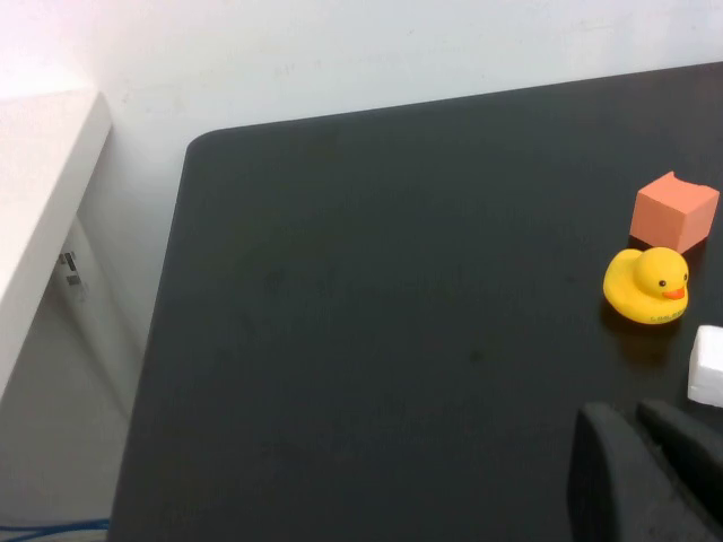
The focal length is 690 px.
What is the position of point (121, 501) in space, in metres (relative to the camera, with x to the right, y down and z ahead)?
(-0.131, 0.121, 0.373)

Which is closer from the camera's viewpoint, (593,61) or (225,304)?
(225,304)

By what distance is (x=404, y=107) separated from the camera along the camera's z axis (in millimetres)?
721

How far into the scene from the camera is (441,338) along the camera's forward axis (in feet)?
1.471

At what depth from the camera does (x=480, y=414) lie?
0.397 meters

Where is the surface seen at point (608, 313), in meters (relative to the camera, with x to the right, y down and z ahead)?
(0.160, 0.023, 0.453)

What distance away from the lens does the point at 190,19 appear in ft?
2.195

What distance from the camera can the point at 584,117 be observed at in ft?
2.179

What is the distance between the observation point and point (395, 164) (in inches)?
24.82

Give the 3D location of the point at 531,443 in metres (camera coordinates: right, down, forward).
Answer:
(0.092, 0.091, 0.379)

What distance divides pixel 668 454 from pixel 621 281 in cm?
36.9

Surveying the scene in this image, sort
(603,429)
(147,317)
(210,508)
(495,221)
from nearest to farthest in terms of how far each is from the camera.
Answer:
(603,429) < (210,508) < (495,221) < (147,317)

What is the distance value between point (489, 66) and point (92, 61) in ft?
1.319

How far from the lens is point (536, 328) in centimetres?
44.8

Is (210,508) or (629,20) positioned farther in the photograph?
(629,20)

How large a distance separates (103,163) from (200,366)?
1.331 feet

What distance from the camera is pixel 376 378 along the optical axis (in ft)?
1.398

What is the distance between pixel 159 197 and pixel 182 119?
0.104 m

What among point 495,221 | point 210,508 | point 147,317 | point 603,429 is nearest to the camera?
point 603,429

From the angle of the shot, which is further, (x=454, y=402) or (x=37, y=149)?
(x=37, y=149)

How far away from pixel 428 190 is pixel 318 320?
18.1 centimetres

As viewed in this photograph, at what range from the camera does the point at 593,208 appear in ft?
1.792

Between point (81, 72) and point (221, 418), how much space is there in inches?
17.83
